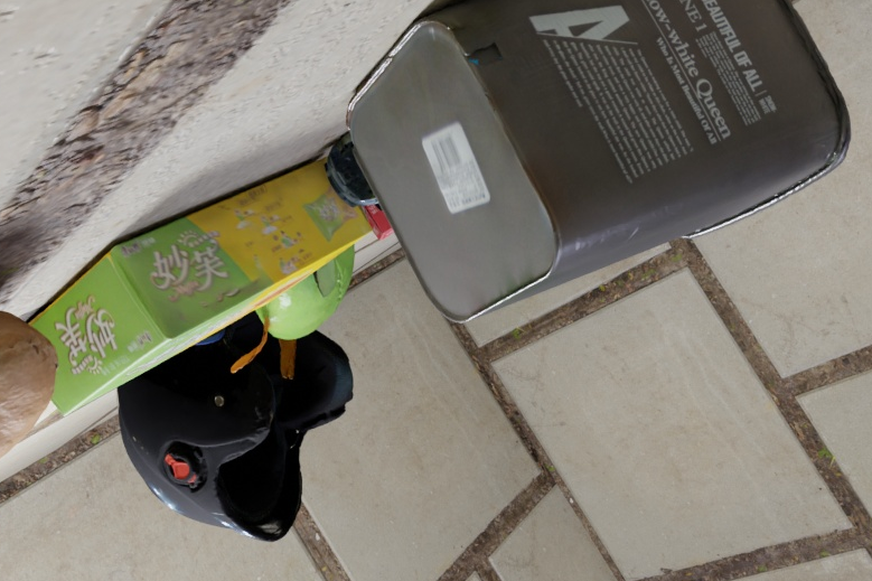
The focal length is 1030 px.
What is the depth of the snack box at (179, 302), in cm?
73.6
